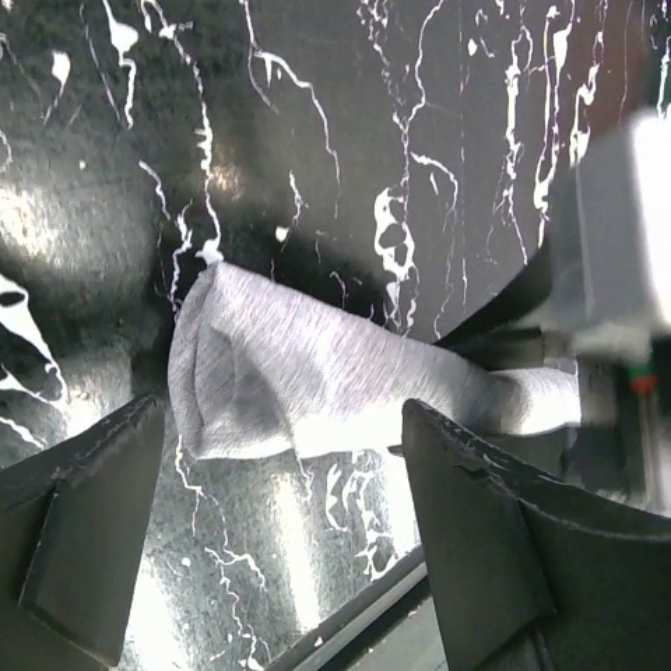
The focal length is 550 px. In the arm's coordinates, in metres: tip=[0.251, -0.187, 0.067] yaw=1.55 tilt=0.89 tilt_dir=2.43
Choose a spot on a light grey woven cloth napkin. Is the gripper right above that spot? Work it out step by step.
Light grey woven cloth napkin: pixel (277, 371)
Going straight down, the gripper lands at: (214, 378)
Gap right in the picture ≈ 0.013 m
Gap up in the picture ≈ 0.004 m
Picture right, in the arm's axes = (cos(yaw), sin(yaw)) = (cos(1.55), sin(1.55)) = (0.021, 1.000)
Picture up, in the arm's axes = (-sin(yaw), cos(yaw)) = (-1.000, 0.021)
Move = gap right · picture right + gap up · picture up = 0.013 · (0.021, 1.000) + 0.004 · (-1.000, 0.021) = (-0.004, 0.013) m
Goal = tip + move = (0.251, -0.187) + (-0.004, 0.013) = (0.247, -0.174) m
Length of the move = √((-0.004)² + 0.013²) = 0.014 m
Lined up (within 0.02 m)? 0.014 < 0.02, so yes
